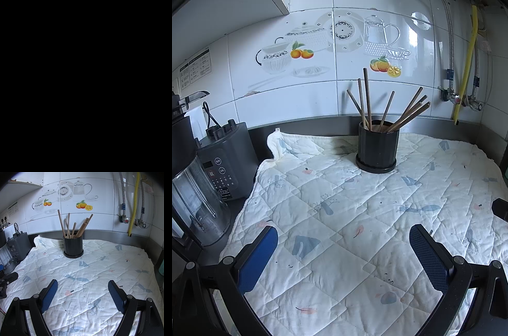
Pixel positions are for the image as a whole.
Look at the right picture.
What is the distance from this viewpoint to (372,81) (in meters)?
0.425

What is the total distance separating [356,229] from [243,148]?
1.082 ft

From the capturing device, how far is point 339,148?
0.489m

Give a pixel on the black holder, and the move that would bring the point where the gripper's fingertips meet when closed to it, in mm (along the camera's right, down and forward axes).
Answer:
[377,147], offset (87, -94, 244)

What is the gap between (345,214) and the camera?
29.4cm

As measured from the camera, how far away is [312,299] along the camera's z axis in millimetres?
160

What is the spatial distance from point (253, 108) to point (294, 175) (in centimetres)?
26.4

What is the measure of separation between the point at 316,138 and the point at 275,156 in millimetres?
134

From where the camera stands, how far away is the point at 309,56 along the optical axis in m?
0.367

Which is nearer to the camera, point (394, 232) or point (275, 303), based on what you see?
point (275, 303)

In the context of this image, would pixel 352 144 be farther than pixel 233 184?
Yes

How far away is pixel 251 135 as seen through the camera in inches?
17.33

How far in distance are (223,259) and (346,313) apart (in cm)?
17.8

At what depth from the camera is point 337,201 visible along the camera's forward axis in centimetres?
32.4

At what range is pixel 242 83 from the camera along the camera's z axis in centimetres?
37.6

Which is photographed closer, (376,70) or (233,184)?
(233,184)

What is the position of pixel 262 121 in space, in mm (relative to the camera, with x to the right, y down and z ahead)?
(-249, -154, 457)

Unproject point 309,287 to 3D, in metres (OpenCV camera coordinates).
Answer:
(-0.045, 0.168, 0.177)
